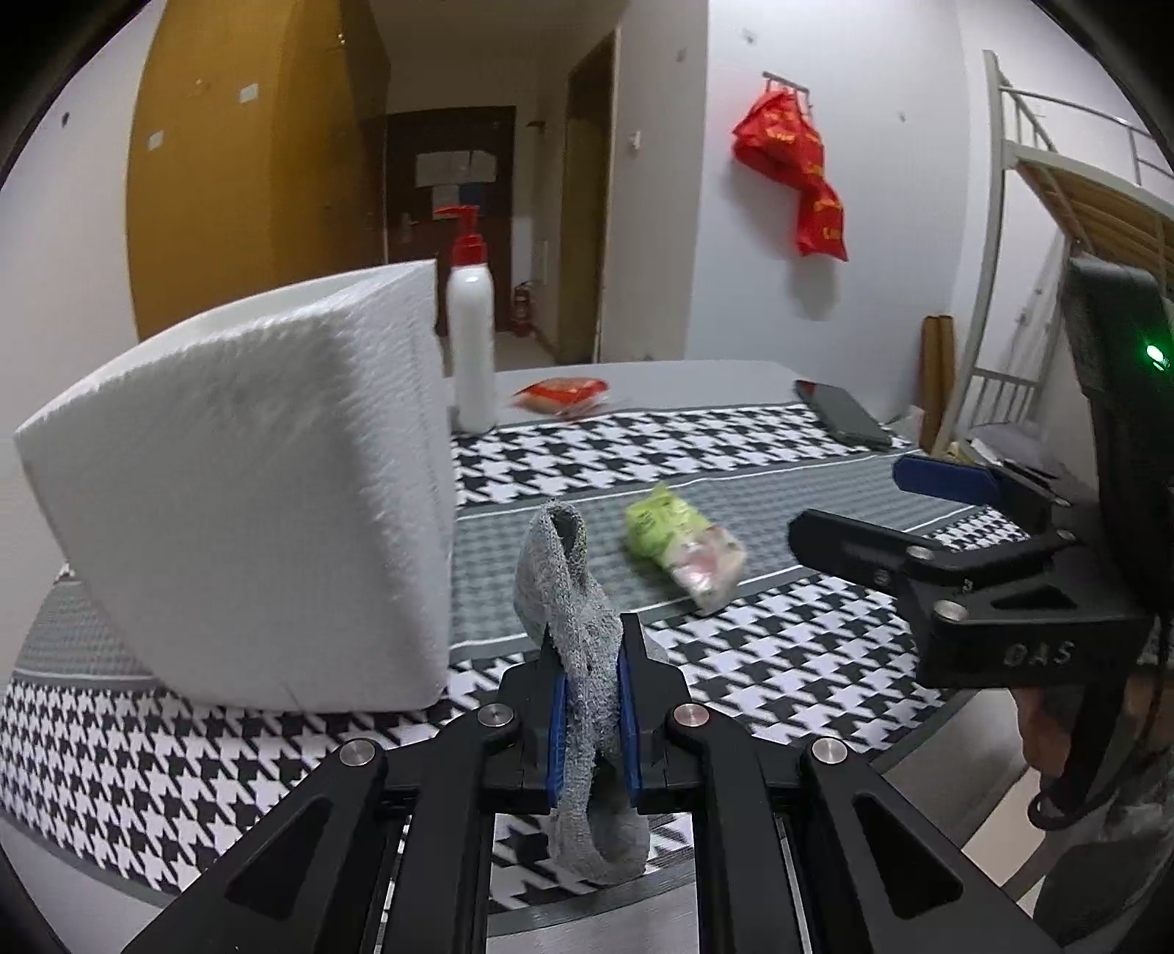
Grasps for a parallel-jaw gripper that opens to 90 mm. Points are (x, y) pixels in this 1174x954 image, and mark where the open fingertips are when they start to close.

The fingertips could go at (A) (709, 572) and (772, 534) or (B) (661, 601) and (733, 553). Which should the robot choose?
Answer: B

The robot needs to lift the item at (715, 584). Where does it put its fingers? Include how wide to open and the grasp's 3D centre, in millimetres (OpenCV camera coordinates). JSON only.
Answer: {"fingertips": [[644, 602], [750, 555]], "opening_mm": 77, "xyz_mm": [61, 36, 241]}

